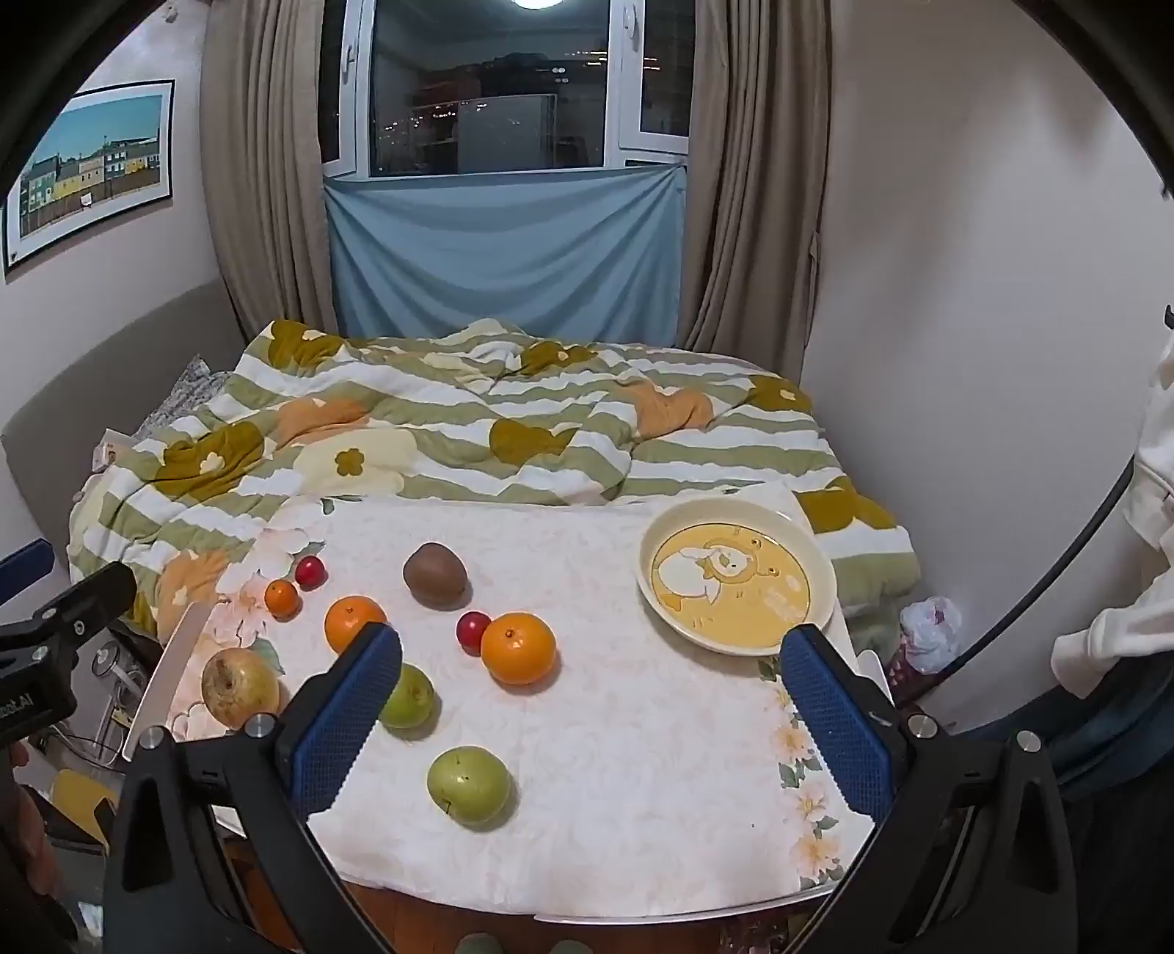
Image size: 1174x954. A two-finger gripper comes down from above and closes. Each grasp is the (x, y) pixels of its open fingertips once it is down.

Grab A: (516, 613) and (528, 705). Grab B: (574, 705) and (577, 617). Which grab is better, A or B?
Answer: A

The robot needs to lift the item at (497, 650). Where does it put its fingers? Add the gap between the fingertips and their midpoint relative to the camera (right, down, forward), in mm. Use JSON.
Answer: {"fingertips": [[470, 663], [568, 649]], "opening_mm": 80, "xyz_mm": [-55, 124, 344]}

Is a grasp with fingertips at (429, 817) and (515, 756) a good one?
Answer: Yes

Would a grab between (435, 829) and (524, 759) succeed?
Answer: Yes

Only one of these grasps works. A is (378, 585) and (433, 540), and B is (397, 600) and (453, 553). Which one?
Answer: B

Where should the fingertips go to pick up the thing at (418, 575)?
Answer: [[398, 597], [476, 573]]

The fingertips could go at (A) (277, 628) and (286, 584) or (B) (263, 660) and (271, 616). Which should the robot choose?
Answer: A

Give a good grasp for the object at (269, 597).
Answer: [[264, 620], [306, 589]]

